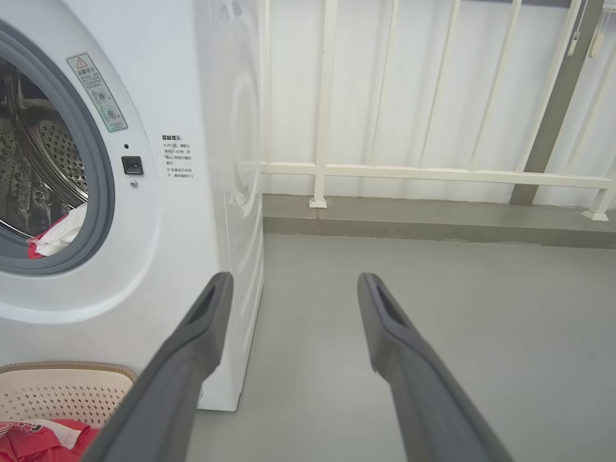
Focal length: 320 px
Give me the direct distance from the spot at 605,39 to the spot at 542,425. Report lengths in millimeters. 1286 mm
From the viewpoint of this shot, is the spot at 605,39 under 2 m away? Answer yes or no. yes
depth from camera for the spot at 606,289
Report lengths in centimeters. 98.4 cm
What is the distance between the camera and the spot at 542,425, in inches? 22.5 in
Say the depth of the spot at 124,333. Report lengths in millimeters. 435 mm
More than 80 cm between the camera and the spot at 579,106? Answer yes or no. yes
